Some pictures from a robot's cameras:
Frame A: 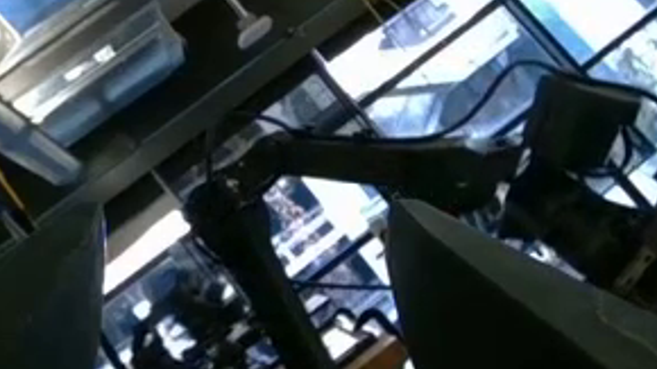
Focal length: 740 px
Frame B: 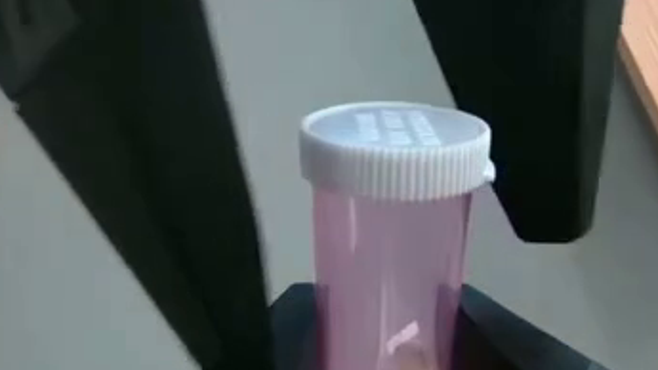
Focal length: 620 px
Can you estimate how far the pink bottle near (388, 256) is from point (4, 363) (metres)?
~0.37m

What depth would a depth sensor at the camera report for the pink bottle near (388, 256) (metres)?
~0.08m

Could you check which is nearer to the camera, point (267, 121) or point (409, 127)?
point (409, 127)

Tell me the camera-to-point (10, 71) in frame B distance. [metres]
~0.06m

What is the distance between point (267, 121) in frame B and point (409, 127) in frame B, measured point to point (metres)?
~0.32m

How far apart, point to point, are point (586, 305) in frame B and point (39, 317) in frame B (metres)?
~0.32m

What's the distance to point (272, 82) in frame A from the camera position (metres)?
~4.77m

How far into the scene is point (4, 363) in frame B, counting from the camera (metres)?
~0.37m

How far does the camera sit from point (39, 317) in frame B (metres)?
~0.38m

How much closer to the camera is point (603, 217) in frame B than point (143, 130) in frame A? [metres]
4.50m

